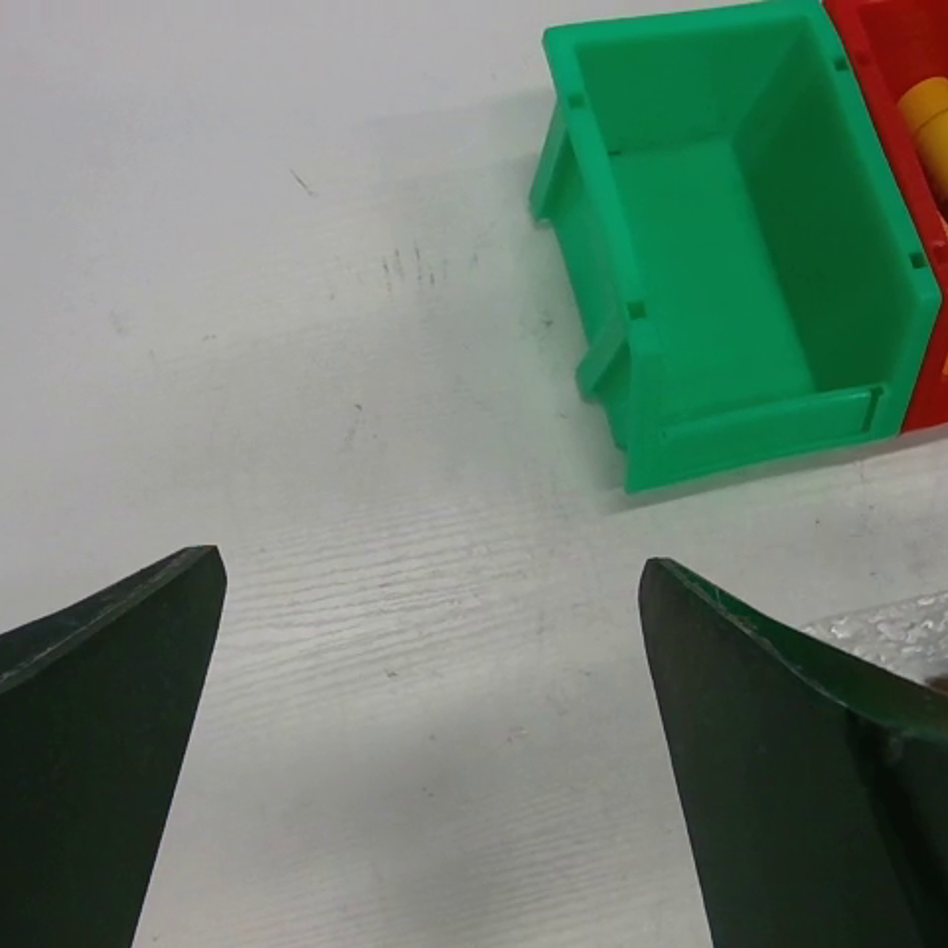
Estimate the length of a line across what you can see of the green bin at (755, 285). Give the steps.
Real span ≈ 13.2 cm
Edges: (570, 273), (895, 185)
Span in the image = √((895 − 570)² + (273 − 185)²) = 337 px
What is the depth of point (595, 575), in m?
0.330
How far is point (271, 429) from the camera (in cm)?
33.6
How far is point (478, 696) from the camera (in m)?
0.315
